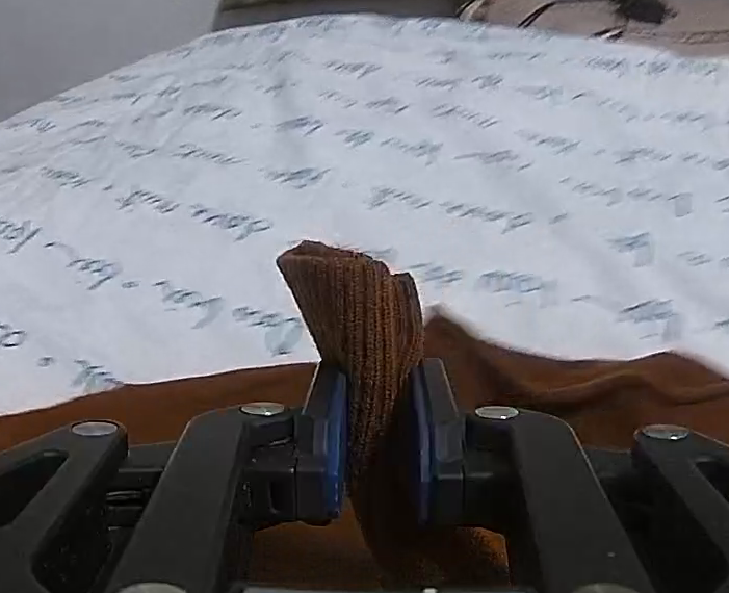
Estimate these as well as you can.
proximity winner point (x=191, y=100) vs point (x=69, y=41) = point (x=191, y=100)
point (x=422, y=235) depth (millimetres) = 412
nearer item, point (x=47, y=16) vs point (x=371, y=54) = point (x=371, y=54)
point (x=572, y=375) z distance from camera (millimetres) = 299
